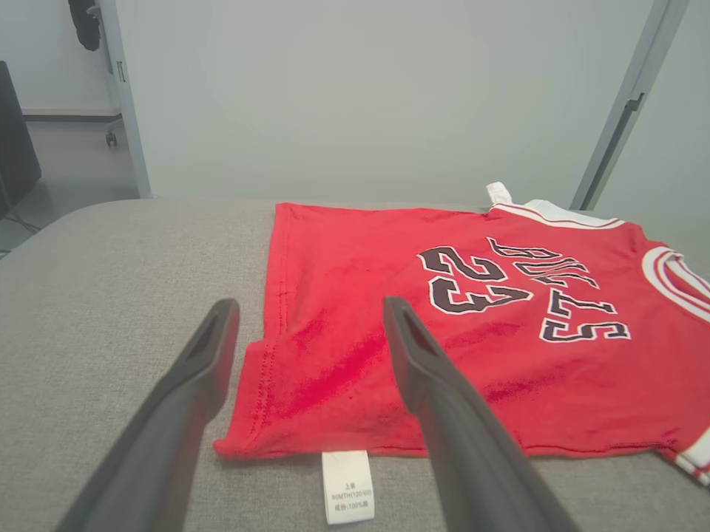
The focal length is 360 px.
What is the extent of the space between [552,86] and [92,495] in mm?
850

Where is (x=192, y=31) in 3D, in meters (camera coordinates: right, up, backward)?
(-0.272, 0.396, -0.575)

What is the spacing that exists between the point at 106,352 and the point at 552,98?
0.82m

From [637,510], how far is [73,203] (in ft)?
6.19

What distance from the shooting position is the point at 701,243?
0.47m

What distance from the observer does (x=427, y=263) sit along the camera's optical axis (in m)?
0.33

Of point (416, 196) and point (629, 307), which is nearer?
point (629, 307)

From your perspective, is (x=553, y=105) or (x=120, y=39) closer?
(x=120, y=39)

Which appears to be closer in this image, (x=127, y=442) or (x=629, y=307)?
(x=127, y=442)

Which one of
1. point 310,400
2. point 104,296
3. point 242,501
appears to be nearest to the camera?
point 242,501

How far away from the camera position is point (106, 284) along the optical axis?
297mm

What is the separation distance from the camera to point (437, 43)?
2.073 feet

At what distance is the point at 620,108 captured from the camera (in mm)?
745

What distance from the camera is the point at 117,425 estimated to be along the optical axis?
0.647 feet

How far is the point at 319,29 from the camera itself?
597 millimetres

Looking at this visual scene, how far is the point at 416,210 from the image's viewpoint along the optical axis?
1.474 feet

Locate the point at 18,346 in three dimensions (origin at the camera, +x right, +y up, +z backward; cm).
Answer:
(-24.1, -5.8, -23.6)

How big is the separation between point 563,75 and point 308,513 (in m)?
0.80

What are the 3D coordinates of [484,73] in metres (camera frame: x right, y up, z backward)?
(0.233, 0.347, -0.671)

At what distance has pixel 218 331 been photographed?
0.09 m

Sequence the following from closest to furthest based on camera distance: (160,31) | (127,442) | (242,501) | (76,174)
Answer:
(127,442) < (242,501) < (160,31) < (76,174)

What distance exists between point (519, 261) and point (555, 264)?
32mm

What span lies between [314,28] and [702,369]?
2.131 feet
